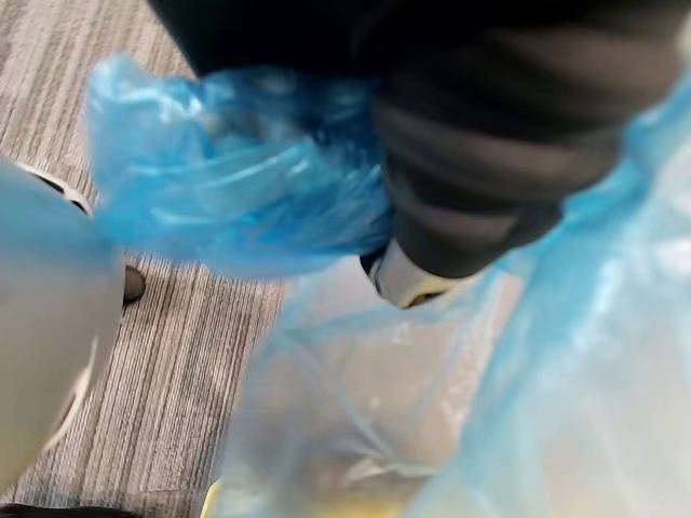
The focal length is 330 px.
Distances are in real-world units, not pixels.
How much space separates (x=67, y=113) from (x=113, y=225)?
0.57 metres

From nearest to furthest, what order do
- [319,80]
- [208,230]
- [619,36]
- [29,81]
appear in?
[619,36]
[319,80]
[208,230]
[29,81]

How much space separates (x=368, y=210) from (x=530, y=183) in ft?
0.13

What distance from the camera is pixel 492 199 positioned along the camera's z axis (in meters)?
0.06

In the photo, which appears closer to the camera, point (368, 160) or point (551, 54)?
point (551, 54)

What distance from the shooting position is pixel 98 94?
91 millimetres

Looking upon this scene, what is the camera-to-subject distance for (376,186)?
0.271 ft

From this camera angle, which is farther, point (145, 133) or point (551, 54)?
point (145, 133)

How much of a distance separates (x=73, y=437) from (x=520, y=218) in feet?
2.07

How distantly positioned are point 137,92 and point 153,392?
53.4 cm

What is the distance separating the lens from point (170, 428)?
0.50m

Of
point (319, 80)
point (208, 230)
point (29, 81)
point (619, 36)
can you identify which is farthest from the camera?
point (29, 81)

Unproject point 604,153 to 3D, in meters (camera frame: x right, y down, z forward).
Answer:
(0.045, -0.021, 0.059)

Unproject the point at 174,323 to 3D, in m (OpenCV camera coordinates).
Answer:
(-0.284, 0.085, 0.511)

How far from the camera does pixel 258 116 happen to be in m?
0.07

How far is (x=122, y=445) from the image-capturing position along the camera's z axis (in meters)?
0.47

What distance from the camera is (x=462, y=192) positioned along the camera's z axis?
6.2cm

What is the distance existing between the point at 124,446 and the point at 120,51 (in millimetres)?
607

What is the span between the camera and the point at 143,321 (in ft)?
1.63

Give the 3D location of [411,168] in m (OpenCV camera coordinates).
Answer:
(0.011, -0.020, 0.064)

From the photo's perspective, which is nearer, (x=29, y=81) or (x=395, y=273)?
(x=395, y=273)

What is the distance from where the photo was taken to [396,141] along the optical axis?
62 mm
